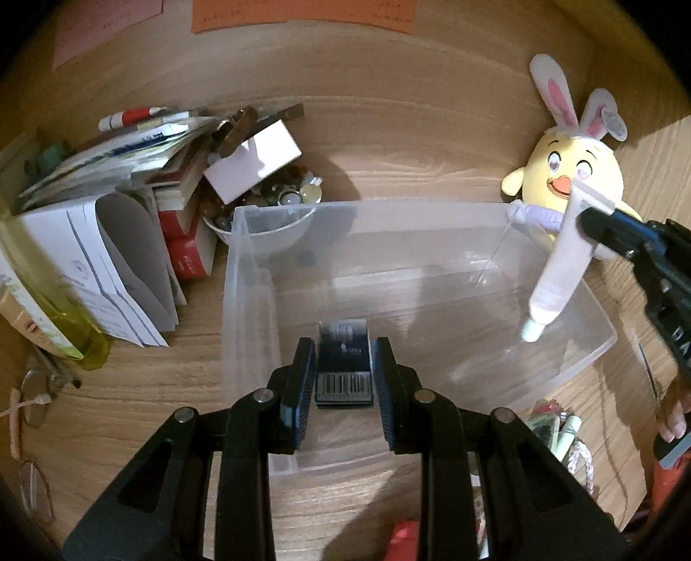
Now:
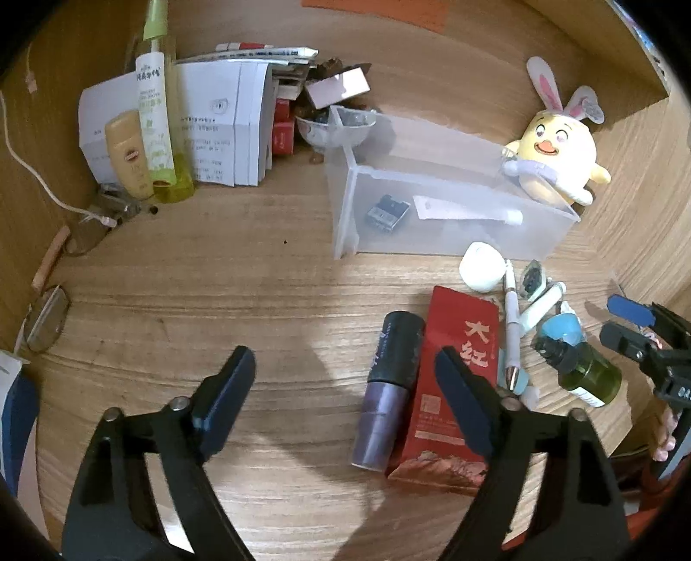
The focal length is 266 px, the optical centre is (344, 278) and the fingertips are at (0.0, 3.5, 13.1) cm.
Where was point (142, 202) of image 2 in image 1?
[66, 367]
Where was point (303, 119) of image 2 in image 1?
[211, 224]
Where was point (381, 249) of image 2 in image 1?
[331, 460]
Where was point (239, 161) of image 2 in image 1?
[134, 323]
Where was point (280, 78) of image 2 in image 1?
[151, 186]
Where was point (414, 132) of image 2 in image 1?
[374, 209]
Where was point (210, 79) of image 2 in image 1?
[53, 236]
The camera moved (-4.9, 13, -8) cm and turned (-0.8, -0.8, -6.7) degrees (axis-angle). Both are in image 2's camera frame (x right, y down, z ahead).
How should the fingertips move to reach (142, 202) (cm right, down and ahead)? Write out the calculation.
Same point in image 1: (66, 367)
Lens distortion: too large to triangulate
Estimated depth ≈ 21.0 cm
Right of the camera ≈ -21.2 cm
Down from the camera ≈ -8.0 cm
Offset = (right, down, depth) − fingertips = (-21.2, -8.0, 21.0) − (0.0, 3.5, 13.1) = (-21.2, -11.5, 7.9) cm
Is that point where the fingertips would close? no
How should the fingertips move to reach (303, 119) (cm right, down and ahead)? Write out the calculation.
Same point in image 1: (211, 224)
Lens distortion: too large to triangulate
Estimated depth ≈ 26.9 cm
Right of the camera ≈ -4.8 cm
Down from the camera ≈ -18.6 cm
Offset = (right, down, depth) − fingertips = (-4.8, -18.6, 26.9) − (0.0, 3.5, 13.1) = (-4.8, -22.1, 13.8) cm
Is that point where the fingertips would close? no
